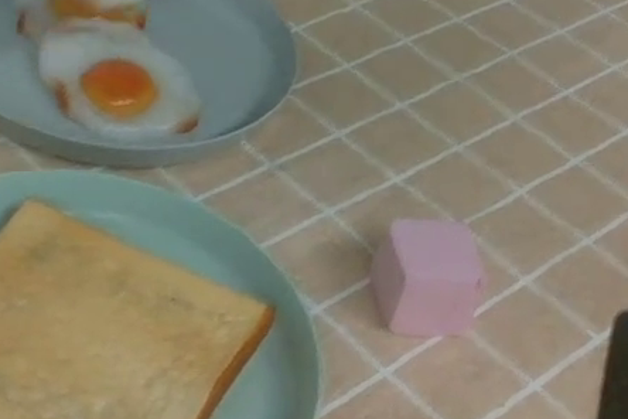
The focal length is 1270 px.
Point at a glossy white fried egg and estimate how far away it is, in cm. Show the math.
Position in the image: (125, 92)
Edge pixels: (43, 79), (191, 79)
Size in the image = 191 − 43 = 148 px
Actual size ≈ 7.8 cm
Distance = focal length × actual size / size in the image = 1270 × 7.8 / 148 = 66.9 cm
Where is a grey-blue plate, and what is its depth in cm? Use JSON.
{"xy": [219, 29], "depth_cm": 71.1}
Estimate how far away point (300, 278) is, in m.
0.57
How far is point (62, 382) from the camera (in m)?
0.45
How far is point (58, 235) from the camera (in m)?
0.51
